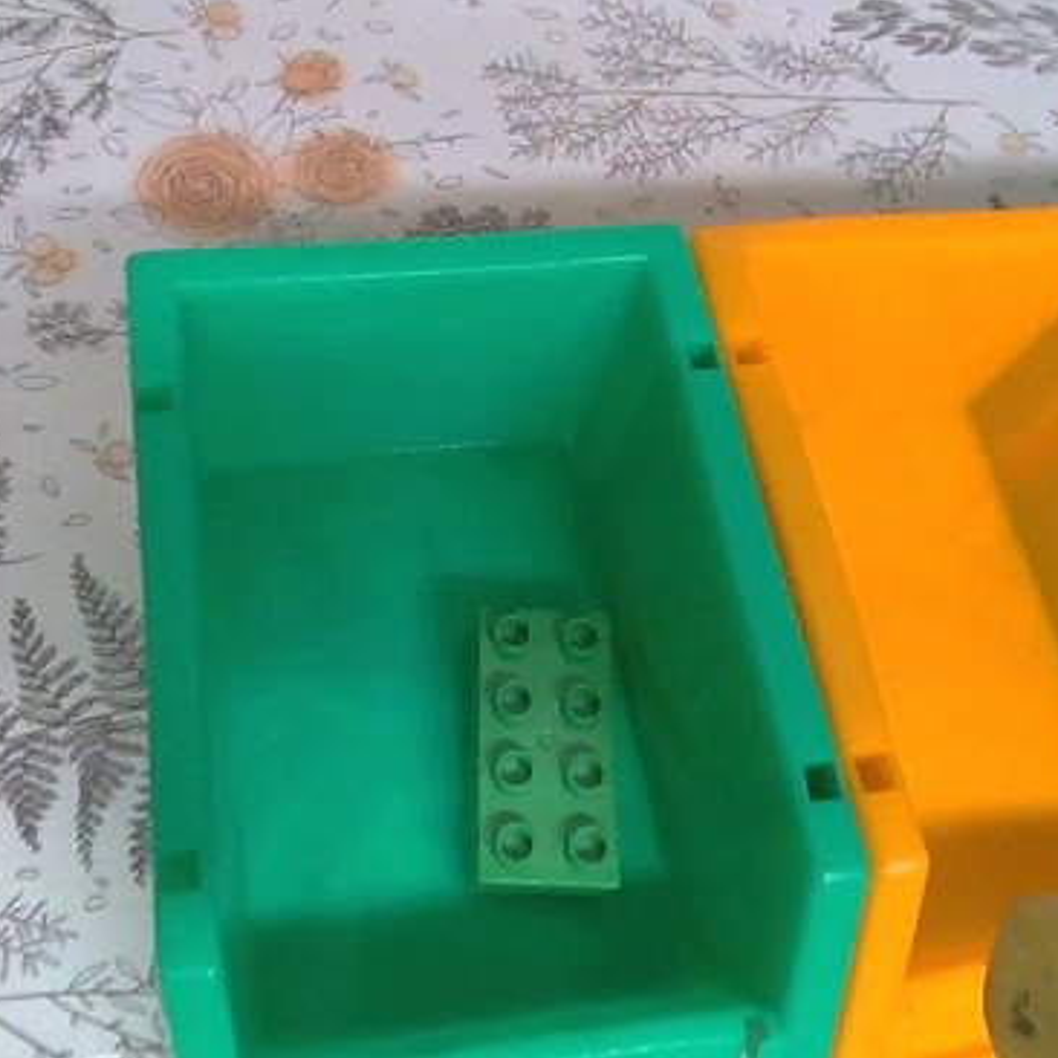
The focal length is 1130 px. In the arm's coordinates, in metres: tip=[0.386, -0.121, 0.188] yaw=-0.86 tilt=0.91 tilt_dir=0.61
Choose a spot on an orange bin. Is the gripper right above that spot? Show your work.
Orange bin: pixel (1039, 484)
Spot straight below the gripper: (338, 1041)
Offset right in the image: about 0.189 m
Offset up in the image: about 0.138 m
Image right, in the arm's axes = (cos(yaw), sin(yaw)) = (cos(-0.86), sin(-0.86)) = (0.652, -0.758)
Image up, in the arm's axes = (-sin(yaw), cos(yaw)) = (0.758, 0.652)
Move = offset right * image right + offset up * image up = 0.189 * (0.652, -0.758) + 0.138 * (0.758, 0.652) = (0.228, -0.053) m
Goal = tip + move = (0.386, -0.121) + (0.228, -0.053) = (0.614, -0.174) m
Distance to move = sqrt(0.228^2 + (-0.053)^2) = 0.234 m
Lined up (within 0.02 m)? 0.234 >= 0.02, so no
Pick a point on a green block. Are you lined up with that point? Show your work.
Green block: pixel (544, 663)
Spot straight below the gripper: (338, 1041)
Offset right in the image: about 0.048 m
Offset up in the image: about 0.082 m
Image right, in the arm's axes = (cos(yaw), sin(yaw)) = (cos(-0.86), sin(-0.86)) = (0.652, -0.758)
Image up, in the arm's axes = (-sin(yaw), cos(yaw)) = (0.758, 0.652)
Move = offset right * image right + offset up * image up = 0.048 * (0.652, -0.758) + 0.082 * (0.758, 0.652) = (0.093, 0.017) m
Goal = tip + move = (0.386, -0.121) + (0.093, 0.017) = (0.479, -0.104) m
Distance to move = sqrt(0.093^2 + 0.017^2) = 0.095 m
Lined up (within 0.02 m)? 0.095 >= 0.02, so no
